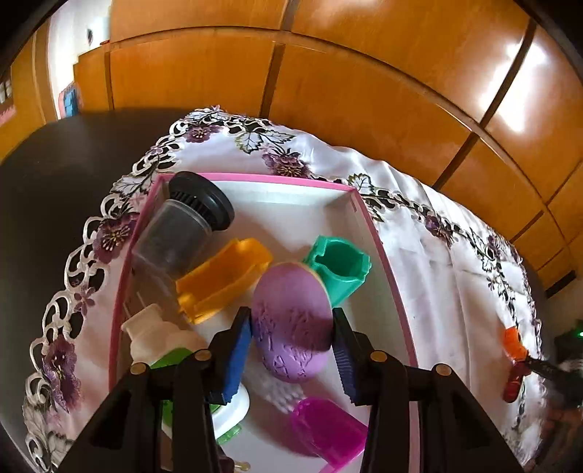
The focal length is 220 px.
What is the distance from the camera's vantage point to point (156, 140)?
0.239 meters

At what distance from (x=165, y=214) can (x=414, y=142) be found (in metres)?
0.412

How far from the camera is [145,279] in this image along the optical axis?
133 millimetres

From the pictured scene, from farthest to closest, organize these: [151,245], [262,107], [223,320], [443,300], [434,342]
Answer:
[262,107] > [443,300] > [434,342] > [223,320] > [151,245]

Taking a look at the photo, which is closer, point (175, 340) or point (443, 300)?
point (175, 340)

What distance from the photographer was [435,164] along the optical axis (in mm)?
352

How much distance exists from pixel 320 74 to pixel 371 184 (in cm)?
20.1

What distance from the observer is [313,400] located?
107 millimetres

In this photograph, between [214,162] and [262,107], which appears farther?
[262,107]

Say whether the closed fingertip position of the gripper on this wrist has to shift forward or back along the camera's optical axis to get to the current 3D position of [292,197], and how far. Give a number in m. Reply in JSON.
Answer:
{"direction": "forward", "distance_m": 0.075}

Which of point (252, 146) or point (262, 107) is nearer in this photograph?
point (252, 146)

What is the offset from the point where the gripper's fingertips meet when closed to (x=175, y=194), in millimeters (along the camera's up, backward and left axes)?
(75, -2, 77)

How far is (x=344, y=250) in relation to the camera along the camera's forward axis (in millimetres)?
133

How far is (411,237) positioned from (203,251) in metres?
0.229

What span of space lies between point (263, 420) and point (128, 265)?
0.431 feet

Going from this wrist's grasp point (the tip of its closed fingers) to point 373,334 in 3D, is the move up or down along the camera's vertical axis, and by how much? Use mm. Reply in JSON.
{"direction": "down", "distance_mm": 28}

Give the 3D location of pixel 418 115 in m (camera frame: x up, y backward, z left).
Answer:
(0.241, -0.285, -0.222)

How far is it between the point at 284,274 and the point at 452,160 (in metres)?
0.441

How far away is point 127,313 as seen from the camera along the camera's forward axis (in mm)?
108

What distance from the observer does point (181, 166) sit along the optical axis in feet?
0.706

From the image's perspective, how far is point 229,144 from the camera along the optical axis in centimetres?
25.3

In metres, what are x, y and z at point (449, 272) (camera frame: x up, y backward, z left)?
(-0.023, -0.231, -0.201)

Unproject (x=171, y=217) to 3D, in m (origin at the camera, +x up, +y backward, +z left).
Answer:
(0.023, -0.124, 0.074)

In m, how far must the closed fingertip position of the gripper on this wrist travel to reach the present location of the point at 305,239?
0.080

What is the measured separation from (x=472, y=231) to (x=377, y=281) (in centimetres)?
31.1

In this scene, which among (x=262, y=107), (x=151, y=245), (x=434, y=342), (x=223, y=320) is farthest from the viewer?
(x=262, y=107)

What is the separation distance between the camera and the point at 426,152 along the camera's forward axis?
338 mm
